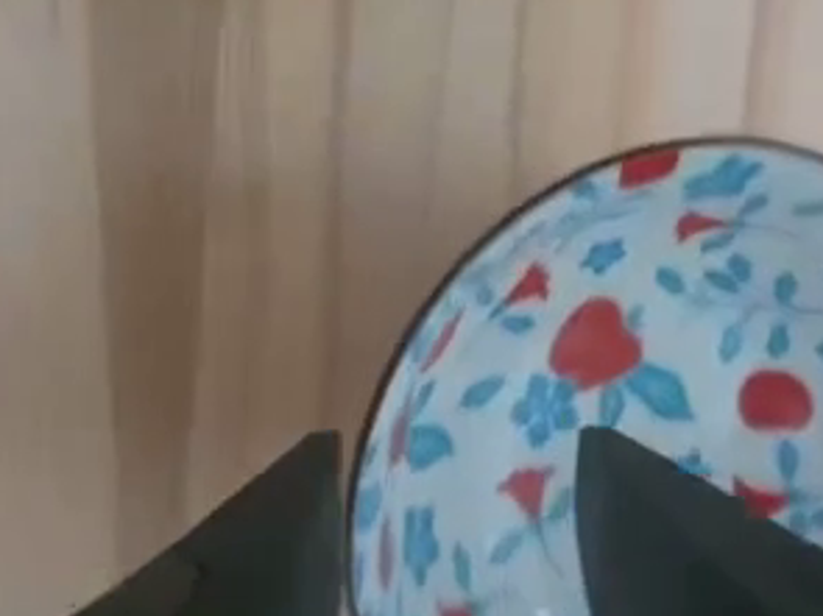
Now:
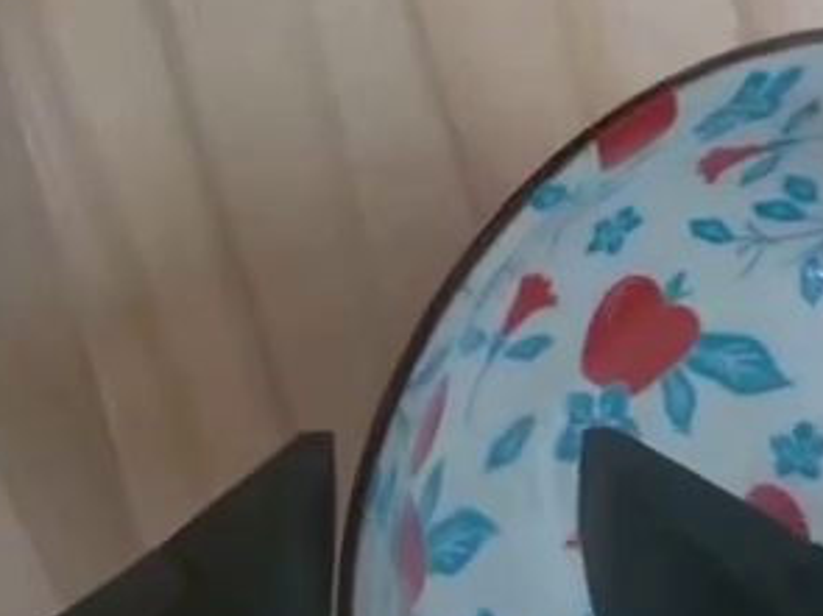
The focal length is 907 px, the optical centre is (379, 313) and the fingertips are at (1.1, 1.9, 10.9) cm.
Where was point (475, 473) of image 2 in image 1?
[452, 402]
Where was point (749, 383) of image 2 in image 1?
[665, 408]
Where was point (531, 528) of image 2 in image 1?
[476, 462]
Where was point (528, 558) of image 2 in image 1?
[468, 483]
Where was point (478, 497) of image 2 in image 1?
[449, 422]
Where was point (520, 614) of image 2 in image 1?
[454, 520]
